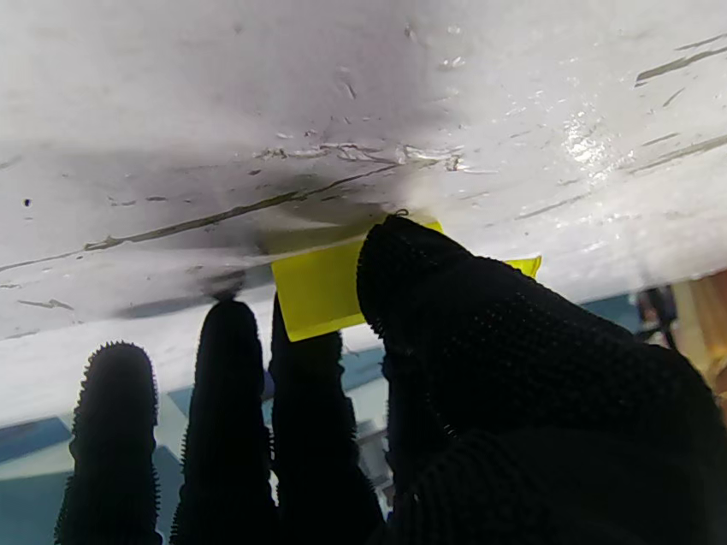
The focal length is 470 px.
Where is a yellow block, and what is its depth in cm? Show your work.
Pixel: (314, 275)
Edges: (316, 251), (335, 330)
Span in the image = √((335 − 316)² + (330 − 251)²) = 81 px
Physical span ≈ 1.7 cm
Distance = focal length × physical span ÷ span in the image = 470 × 1.7 ÷ 81 = 9.9 cm
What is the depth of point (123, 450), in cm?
10.1
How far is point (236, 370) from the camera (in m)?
0.103
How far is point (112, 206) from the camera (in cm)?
7.0
